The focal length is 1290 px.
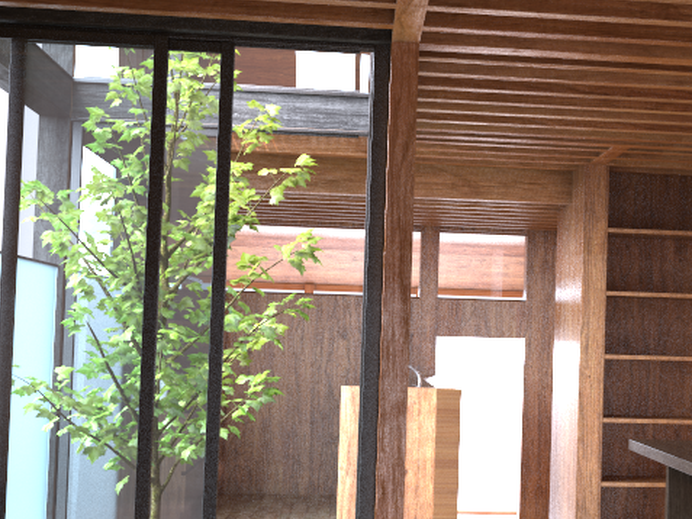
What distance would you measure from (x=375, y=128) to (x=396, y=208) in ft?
1.02

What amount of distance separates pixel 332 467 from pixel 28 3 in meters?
6.12

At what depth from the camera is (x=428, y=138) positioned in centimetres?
699

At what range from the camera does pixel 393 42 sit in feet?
15.4

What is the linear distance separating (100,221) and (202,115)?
0.52 m

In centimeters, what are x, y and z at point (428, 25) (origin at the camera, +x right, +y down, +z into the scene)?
(28, -80, 443)

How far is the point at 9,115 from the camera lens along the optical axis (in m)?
4.71

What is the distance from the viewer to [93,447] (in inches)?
183

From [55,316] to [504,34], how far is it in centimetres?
185

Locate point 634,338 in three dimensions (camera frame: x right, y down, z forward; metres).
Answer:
(1.80, 0.50, 7.91)

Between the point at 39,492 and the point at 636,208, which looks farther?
the point at 636,208

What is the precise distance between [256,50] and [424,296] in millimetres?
3666

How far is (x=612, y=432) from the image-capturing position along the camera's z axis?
7.87 metres

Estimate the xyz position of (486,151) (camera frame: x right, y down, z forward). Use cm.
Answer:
(80, -61, 727)

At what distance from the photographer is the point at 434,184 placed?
8023 millimetres

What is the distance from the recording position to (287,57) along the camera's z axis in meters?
6.82

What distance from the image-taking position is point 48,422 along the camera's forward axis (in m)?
4.64

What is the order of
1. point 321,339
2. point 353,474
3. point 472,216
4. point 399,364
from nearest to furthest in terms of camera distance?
1. point 399,364
2. point 353,474
3. point 472,216
4. point 321,339

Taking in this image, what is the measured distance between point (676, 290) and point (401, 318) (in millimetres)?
3802

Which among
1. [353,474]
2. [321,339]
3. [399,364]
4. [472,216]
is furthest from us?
[321,339]

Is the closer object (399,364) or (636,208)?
(399,364)

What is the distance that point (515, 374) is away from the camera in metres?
12.2

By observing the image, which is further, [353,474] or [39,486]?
[353,474]
